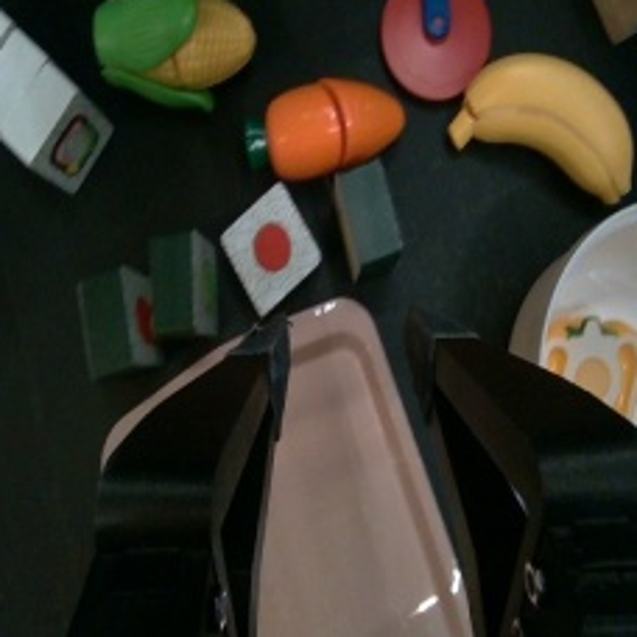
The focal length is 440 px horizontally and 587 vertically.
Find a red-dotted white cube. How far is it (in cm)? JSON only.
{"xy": [269, 247], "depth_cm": 21.7}
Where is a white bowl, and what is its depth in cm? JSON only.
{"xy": [627, 269], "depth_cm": 22.1}
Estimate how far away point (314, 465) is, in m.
0.226
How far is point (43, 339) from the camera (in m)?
0.236
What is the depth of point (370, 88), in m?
0.223
